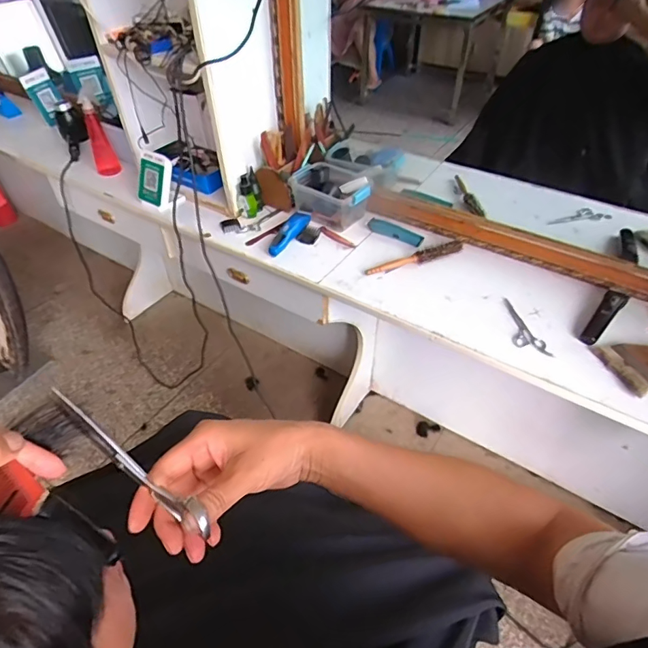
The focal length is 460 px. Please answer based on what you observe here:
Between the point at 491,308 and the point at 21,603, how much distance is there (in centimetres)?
91.7

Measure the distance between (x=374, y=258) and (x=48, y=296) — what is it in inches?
66.48

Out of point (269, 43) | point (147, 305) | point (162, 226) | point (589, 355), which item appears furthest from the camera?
point (147, 305)

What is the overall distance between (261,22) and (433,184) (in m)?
0.610

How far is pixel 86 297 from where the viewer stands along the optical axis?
208.8 cm

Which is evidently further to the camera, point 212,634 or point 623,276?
point 623,276

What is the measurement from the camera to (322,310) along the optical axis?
1115mm

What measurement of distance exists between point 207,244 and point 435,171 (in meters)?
0.704

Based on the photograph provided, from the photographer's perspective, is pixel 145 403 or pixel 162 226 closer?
pixel 162 226

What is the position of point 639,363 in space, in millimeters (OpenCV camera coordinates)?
(573, 72, 838)

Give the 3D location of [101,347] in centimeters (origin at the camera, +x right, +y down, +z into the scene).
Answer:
(-91.2, 9.6, 188.6)

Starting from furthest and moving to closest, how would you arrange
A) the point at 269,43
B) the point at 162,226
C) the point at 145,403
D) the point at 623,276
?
the point at 145,403 → the point at 162,226 → the point at 269,43 → the point at 623,276

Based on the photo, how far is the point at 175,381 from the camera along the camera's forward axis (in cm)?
177.7

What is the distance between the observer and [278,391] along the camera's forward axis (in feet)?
5.842

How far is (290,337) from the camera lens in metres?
1.905

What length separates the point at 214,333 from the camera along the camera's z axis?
1.744m

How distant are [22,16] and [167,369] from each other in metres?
1.619

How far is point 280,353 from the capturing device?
5.957ft

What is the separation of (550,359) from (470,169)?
714 mm

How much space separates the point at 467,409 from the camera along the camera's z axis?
1.485 m

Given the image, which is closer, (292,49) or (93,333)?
(292,49)

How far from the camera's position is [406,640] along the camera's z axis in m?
0.542

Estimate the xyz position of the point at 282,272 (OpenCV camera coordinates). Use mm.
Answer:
(-97, -121, 1082)
